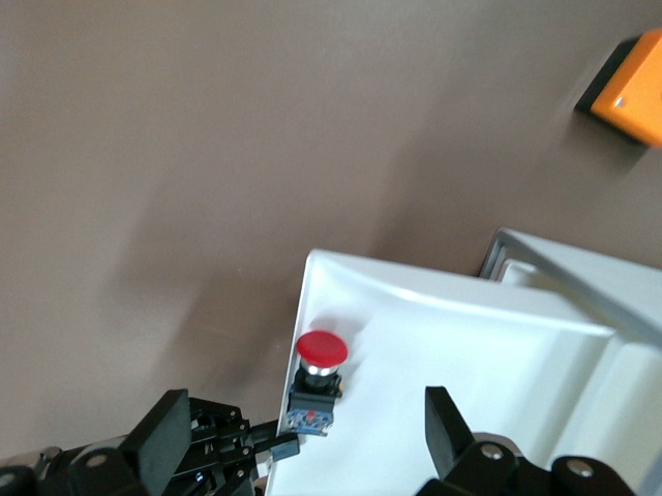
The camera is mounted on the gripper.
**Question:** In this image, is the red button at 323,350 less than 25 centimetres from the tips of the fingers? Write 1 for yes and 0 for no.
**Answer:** 1

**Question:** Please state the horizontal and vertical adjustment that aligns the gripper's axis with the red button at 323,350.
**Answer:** right: 0.5 centimetres / down: 2.6 centimetres

